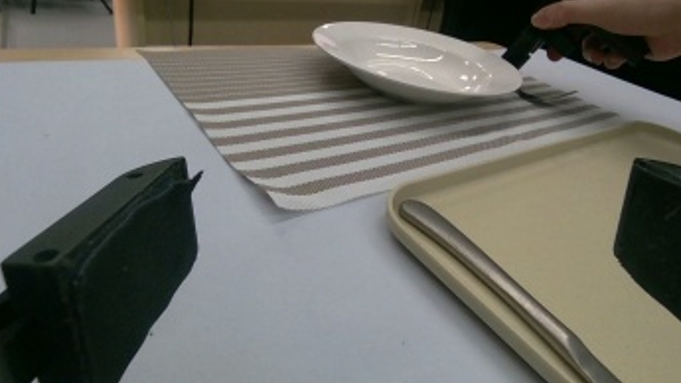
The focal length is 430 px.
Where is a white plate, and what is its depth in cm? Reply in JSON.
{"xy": [421, 66], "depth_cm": 49.1}
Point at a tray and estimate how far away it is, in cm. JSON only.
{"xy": [531, 202], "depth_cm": 28.2}
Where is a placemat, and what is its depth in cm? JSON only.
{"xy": [326, 141], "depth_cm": 31.1}
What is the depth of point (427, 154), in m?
0.322
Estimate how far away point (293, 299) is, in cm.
18.3
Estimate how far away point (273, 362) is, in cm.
15.6
